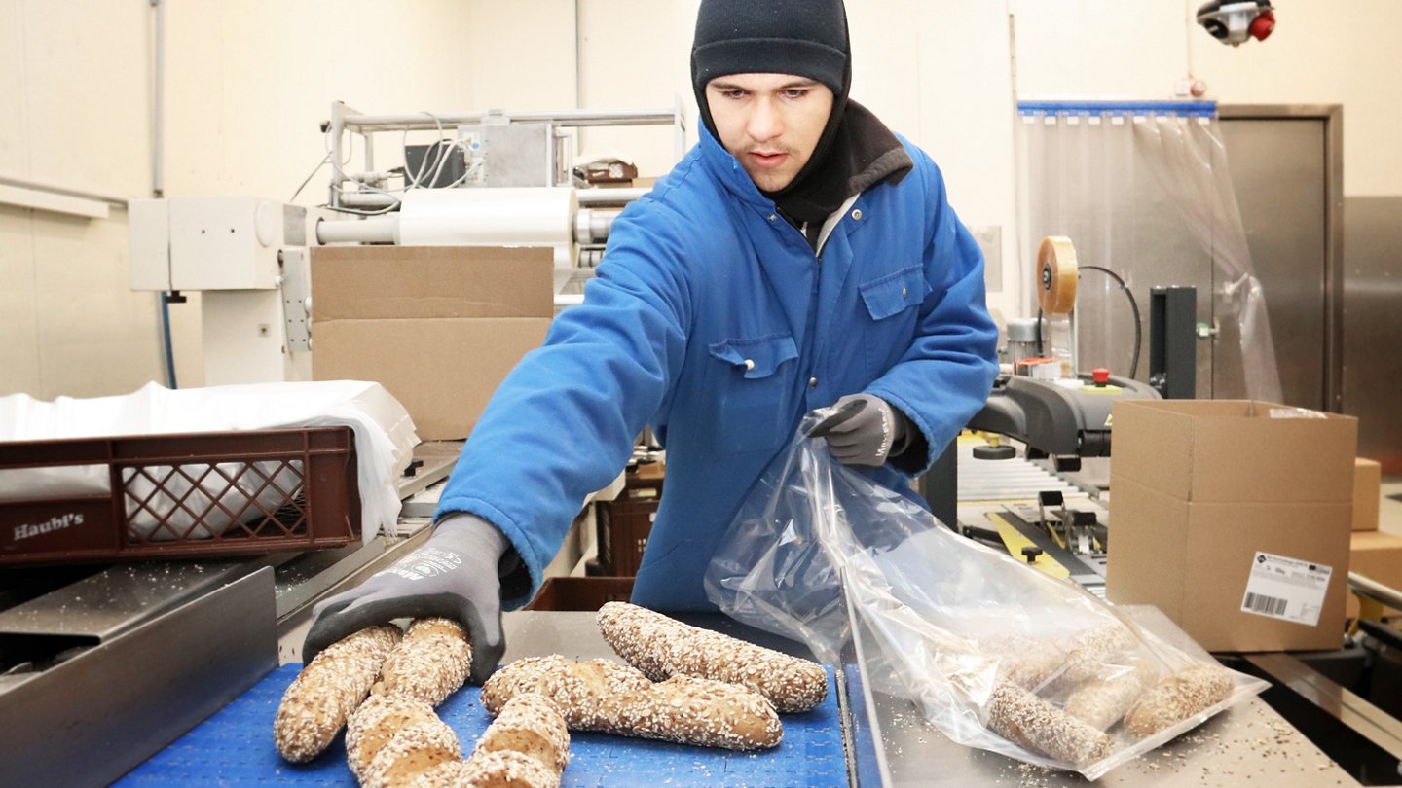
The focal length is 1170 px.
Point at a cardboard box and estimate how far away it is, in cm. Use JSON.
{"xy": [1233, 520], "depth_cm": 178.1}
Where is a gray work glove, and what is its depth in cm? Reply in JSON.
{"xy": [427, 591], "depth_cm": 107.9}
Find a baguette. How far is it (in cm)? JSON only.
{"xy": [640, 702], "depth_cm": 105.3}
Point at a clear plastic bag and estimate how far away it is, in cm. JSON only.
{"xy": [958, 623], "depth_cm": 122.6}
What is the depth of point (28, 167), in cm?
252.1
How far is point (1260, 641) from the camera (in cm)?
185.3
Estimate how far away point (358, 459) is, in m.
1.407
